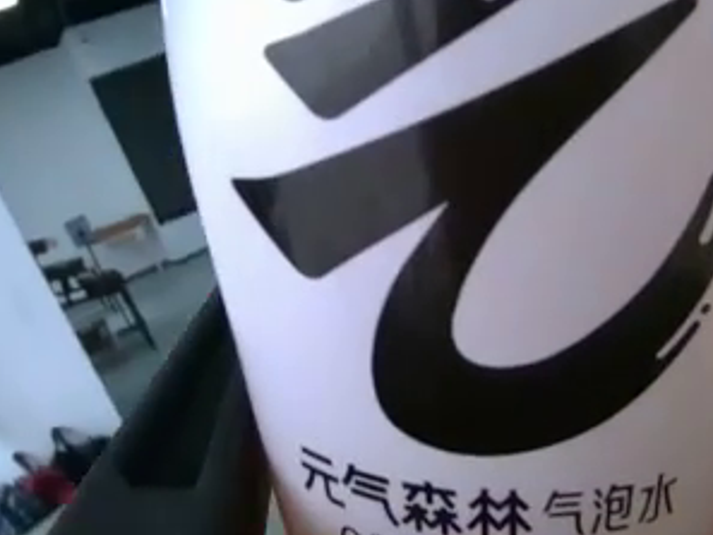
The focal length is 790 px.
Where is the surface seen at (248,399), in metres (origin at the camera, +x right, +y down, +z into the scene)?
(-0.012, 0.015, 0.092)

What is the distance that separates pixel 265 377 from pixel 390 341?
0.056 feet

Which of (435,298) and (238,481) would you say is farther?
(238,481)

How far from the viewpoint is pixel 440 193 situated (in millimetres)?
60

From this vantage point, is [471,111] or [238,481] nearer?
[471,111]

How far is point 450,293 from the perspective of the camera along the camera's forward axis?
64 mm

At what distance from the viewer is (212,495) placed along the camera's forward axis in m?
0.079

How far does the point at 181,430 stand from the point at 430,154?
0.156ft

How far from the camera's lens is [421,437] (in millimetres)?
71

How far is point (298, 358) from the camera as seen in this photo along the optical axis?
7.3 centimetres

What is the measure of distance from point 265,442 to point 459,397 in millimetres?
28

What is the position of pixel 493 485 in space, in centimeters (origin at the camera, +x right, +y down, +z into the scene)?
(1.3, 2.0, 7.1)

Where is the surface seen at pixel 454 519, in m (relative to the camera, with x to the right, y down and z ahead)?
(0.009, 0.024, 0.074)

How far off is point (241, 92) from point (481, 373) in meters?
0.031

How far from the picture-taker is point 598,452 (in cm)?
6.9

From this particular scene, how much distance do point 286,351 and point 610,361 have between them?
29 mm

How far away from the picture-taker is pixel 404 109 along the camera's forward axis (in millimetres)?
58

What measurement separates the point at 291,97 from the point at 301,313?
0.019m

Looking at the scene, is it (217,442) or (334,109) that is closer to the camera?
(334,109)

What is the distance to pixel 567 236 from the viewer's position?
0.060 meters

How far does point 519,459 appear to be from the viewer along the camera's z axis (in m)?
0.070
